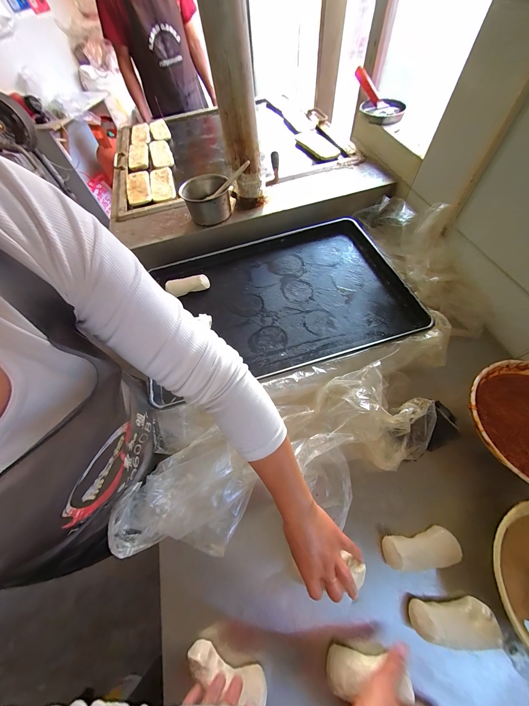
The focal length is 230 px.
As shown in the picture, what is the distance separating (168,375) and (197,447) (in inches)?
8.18

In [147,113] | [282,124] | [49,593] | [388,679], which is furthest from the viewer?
[147,113]

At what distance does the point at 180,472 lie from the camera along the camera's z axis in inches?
15.51

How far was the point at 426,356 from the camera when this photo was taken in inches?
18.14

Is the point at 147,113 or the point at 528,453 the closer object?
the point at 528,453

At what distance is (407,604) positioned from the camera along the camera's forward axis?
33.8cm

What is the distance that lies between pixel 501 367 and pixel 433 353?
10.5 cm

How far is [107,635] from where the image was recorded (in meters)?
0.416

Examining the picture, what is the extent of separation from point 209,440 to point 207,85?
5.888ft

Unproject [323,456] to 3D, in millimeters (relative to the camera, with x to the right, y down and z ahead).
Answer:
(105, 184, 414)

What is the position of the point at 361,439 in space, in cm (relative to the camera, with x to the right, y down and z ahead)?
(16.9, 15.1, 40.8)

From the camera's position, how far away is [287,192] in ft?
2.564

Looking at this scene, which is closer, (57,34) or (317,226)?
(317,226)

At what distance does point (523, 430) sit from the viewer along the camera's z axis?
0.384 meters

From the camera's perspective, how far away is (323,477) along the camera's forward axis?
42.8cm

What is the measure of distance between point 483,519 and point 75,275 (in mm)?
685

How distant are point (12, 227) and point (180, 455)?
360 mm

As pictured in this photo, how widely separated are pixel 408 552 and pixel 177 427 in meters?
0.419

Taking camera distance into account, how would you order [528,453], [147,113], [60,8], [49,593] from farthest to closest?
[60,8]
[147,113]
[49,593]
[528,453]

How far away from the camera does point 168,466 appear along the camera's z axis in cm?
39.6

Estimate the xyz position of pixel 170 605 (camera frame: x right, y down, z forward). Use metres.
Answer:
(-0.147, 0.395, 0.365)

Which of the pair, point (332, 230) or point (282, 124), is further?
point (282, 124)

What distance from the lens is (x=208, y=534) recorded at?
39.4cm
